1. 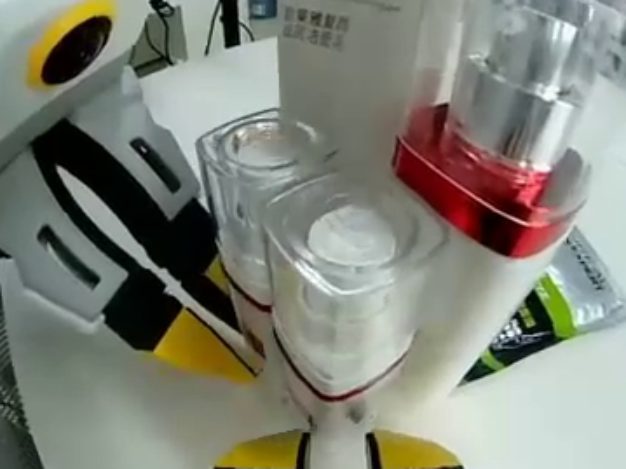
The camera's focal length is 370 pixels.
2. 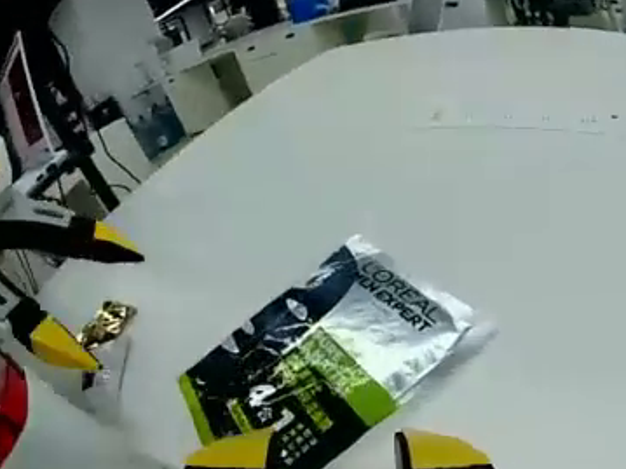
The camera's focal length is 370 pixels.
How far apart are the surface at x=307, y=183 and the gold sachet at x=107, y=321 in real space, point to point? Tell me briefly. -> Roughly 23.5 cm.
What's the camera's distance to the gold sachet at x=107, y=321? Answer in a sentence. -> The depth is 30.3 cm.
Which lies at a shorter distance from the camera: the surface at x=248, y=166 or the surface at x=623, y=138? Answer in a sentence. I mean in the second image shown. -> The nearer one is the surface at x=623, y=138.
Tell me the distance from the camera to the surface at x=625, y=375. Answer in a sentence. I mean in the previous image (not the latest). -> The camera is 14.7 cm from the surface at x=625, y=375.
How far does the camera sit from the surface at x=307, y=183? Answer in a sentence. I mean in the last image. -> I'd estimate 35.7 cm.
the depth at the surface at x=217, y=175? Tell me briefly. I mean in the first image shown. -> Maybe 7.9 cm.
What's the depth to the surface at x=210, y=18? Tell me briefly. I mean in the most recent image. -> Estimated at 452.7 cm.
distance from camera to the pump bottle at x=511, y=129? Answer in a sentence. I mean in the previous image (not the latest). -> That's 5.6 cm.
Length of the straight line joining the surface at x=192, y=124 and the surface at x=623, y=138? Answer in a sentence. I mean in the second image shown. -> The distance is about 367.7 cm.
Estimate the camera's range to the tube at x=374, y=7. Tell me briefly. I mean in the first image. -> 6.9 cm or so.
